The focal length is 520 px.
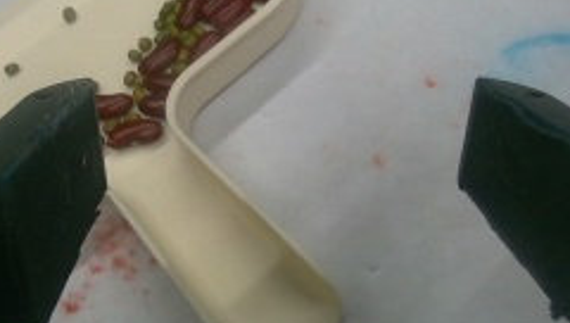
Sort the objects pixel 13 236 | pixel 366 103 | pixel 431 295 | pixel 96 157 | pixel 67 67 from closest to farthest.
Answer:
pixel 13 236
pixel 96 157
pixel 431 295
pixel 366 103
pixel 67 67

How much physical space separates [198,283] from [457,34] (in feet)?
0.346

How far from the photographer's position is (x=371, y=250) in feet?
0.438

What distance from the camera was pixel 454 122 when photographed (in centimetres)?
14.5

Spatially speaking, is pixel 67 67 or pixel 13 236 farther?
pixel 67 67

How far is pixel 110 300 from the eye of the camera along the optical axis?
13.9 cm

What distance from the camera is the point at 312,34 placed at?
16.7 centimetres

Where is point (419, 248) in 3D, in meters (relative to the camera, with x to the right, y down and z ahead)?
(0.033, 0.022, 0.132)

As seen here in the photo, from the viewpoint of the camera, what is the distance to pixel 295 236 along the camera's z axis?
139mm

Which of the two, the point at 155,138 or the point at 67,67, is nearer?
the point at 155,138

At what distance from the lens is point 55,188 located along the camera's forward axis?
8.4 cm

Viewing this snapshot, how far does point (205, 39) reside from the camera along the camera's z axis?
6.55 inches

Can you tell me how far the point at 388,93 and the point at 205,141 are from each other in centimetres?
5.6

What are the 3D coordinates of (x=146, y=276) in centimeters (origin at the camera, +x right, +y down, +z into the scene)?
(-3.8, 3.2, 14.0)

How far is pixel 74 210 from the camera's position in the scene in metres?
0.092

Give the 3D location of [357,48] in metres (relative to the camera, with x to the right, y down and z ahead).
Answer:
(0.022, -0.035, 0.162)

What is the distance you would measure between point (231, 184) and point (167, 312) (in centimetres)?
3.8

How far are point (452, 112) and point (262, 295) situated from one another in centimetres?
7.3

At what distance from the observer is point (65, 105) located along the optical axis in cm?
9.2

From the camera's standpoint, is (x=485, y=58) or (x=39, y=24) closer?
(x=485, y=58)

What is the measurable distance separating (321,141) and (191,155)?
0.039 m

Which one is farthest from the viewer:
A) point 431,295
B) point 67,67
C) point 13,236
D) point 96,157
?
point 67,67
